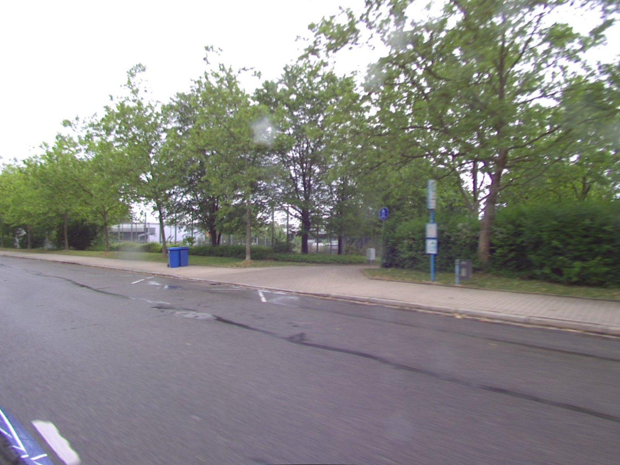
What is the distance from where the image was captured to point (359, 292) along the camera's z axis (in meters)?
11.4

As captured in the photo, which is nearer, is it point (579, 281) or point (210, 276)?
point (579, 281)

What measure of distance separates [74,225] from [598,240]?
163 ft

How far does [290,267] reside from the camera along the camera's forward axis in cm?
1959

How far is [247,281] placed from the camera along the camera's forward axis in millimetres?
14879

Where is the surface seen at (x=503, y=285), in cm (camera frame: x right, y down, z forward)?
(583, 155, 1160)

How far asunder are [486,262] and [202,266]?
47.8 ft

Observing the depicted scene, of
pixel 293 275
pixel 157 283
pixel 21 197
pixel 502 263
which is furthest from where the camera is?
pixel 21 197

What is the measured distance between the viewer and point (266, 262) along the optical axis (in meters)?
23.1

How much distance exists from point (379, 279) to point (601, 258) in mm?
6526

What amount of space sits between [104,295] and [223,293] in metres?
3.16

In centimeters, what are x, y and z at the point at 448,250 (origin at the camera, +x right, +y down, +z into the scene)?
(534, 69, 1483)

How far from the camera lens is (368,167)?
17.0 m

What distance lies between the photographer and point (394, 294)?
10.7 m

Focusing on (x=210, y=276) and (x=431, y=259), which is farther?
(x=210, y=276)

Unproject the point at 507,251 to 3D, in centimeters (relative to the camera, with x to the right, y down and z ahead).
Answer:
(675, 64, 1316)

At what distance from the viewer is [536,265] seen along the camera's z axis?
13.0 meters

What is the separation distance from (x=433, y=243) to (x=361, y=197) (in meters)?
17.5

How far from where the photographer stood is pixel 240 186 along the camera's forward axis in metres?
20.2

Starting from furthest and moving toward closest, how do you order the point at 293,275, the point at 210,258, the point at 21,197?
the point at 21,197
the point at 210,258
the point at 293,275

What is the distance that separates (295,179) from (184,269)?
28.9ft

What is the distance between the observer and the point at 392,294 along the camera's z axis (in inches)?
424

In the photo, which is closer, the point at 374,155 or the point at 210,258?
the point at 374,155
